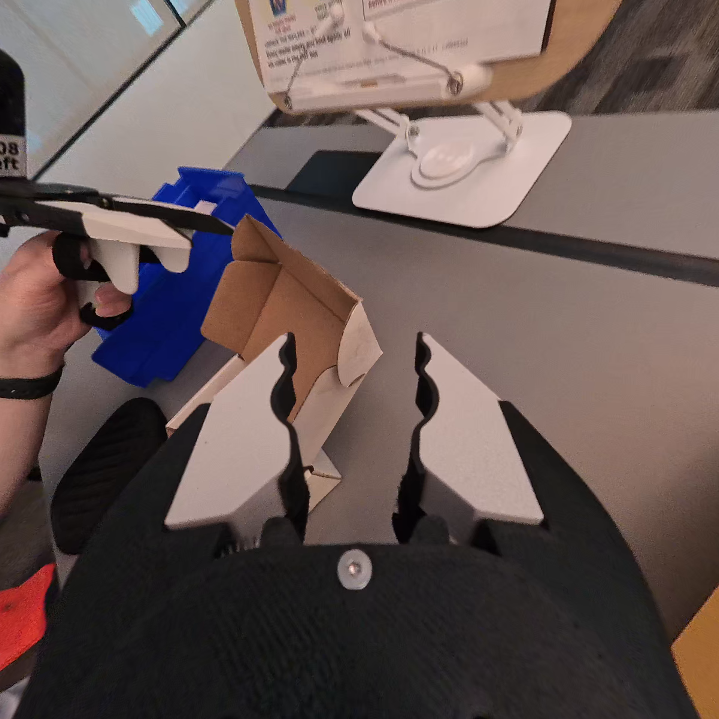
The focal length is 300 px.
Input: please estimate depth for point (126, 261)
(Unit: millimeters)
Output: 220 mm.
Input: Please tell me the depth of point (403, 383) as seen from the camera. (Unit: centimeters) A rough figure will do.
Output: 28 cm.
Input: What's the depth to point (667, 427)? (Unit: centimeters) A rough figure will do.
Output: 19 cm.
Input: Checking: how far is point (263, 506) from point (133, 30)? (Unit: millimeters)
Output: 3295 mm.
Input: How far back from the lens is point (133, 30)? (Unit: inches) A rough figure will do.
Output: 79 in.
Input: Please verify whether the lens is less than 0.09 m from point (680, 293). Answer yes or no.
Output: No.
